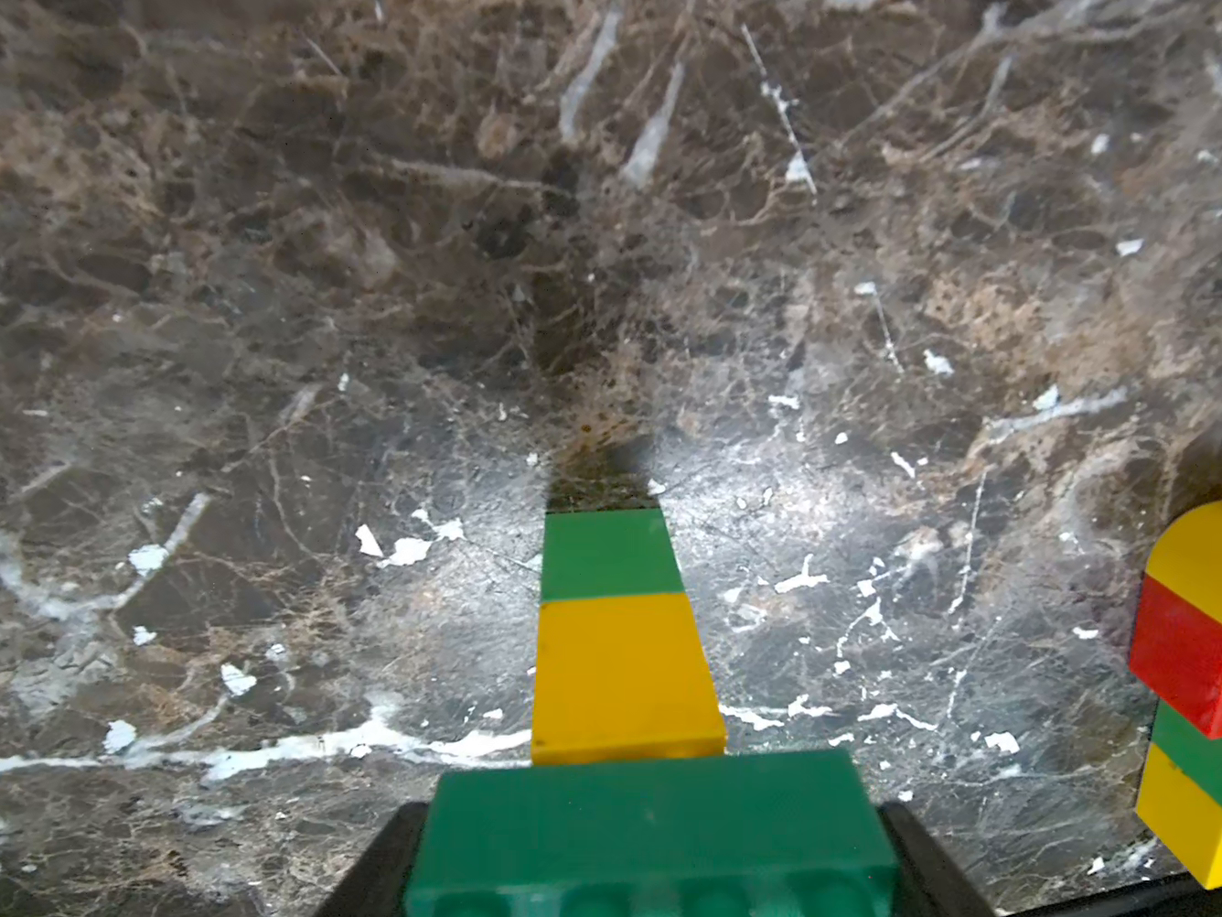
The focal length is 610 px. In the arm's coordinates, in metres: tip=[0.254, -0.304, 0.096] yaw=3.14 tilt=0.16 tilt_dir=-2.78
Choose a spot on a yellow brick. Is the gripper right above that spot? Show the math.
Yellow brick: at (622, 677)
Spot straight below the gripper: (647, 838)
Gap right in the picture ≈ -0.001 m
Gap up in the picture ≈ 0.010 m
Picture right, in the arm's axes = (cos(yaw), sin(yaw)) = (cos(3.14), sin(3.14)) = (-1.000, 0.002)
Picture up, in the arm's axes = (-sin(yaw), cos(yaw)) = (-0.002, -1.000)
Move = gap right * picture right + gap up * picture up = -0.001 * (-1.000, 0.002) + 0.010 * (-0.002, -1.000) = (0.001, -0.010) m
New position = tip + move = (0.254, -0.304) + (0.001, -0.010) = (0.255, -0.314) m
Length of the move = sqrt(0.001^2 + (-0.010)^2) = 0.010 m
Lined up (within 0.02 m)? 0.010 < 0.02, so yes
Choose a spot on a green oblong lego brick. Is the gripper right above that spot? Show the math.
Green oblong lego brick: at (652, 882)
Spot straight below the gripper: (647, 838)
Gap right in the picture ≈ -0.001 m
Gap up in the picture ≈ 0.011 m (measured parallel to the ground, though from here the point appears below the landing spot)
Picture right, in the arm's axes = (cos(yaw), sin(yaw)) = (cos(3.14), sin(3.14)) = (-1.000, 0.002)
Picture up, in the arm's axes = (-sin(yaw), cos(yaw)) = (-0.002, -1.000)
Move = gap right * picture right + gap up * picture up = -0.001 * (-1.000, 0.002) + 0.011 * (-0.002, -1.000) = (0.001, -0.011) m
New position = tip + move = (0.254, -0.304) + (0.001, -0.011) = (0.255, -0.315) m
Length of the move = sqrt(0.001^2 + (-0.011)^2) = 0.011 m
Lined up (within 0.02 m)? 0.011 < 0.02, so yes
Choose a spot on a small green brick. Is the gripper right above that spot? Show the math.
Small green brick: at (606, 554)
Spot straight below the gripper: (647, 838)
Gap right in the picture ≈ 0.000 m
Gap up in the picture ≈ 0.013 m
Picture right, in the arm's axes = (cos(yaw), sin(yaw)) = (cos(3.14), sin(3.14)) = (-1.000, 0.002)
Picture up, in the arm's axes = (-sin(yaw), cos(yaw)) = (-0.002, -1.000)
Move = gap right * picture right + gap up * picture up = 0.000 * (-1.000, 0.002) + 0.013 * (-0.002, -1.000) = (0.000, -0.013) m
New position = tip + move = (0.254, -0.304) + (0.000, -0.013) = (0.254, -0.317) m
Length of the move = sqrt(0.000^2 + (-0.013)^2) = 0.013 m
Lined up (within 0.02 m)? 0.013 < 0.02, so yes
